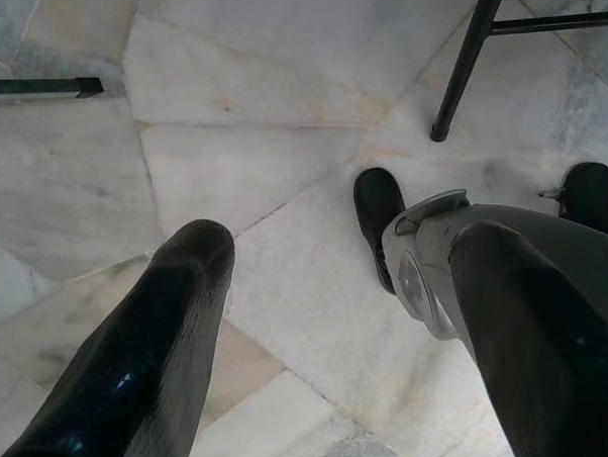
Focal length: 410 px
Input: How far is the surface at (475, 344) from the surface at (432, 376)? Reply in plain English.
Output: The actual distance between the surface at (475, 344) and the surface at (432, 376) is close to 593 mm.
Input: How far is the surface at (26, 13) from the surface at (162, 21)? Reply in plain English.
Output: The actual distance between the surface at (26, 13) and the surface at (162, 21) is close to 195 mm.
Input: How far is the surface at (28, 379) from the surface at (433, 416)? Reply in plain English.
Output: The actual distance between the surface at (28, 379) and the surface at (433, 416) is close to 654 mm.
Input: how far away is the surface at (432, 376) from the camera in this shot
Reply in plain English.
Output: The depth at the surface at (432, 376) is 625 mm.
